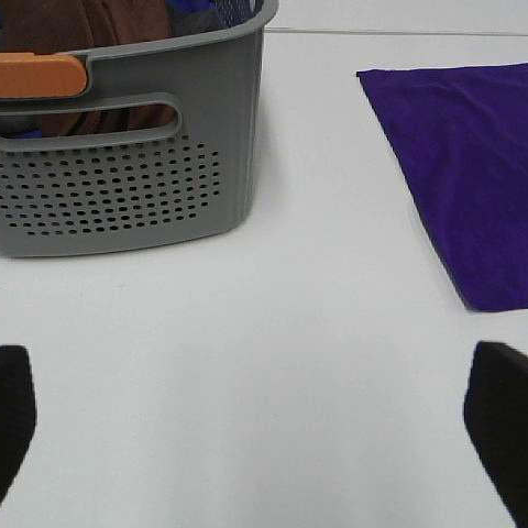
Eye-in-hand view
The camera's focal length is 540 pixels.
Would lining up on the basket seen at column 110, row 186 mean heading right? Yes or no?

No.

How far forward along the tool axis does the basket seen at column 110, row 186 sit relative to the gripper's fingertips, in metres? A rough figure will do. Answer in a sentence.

For the fingertips to be even with the basket seen at column 110, row 186, the arm must advance 0.27 metres.

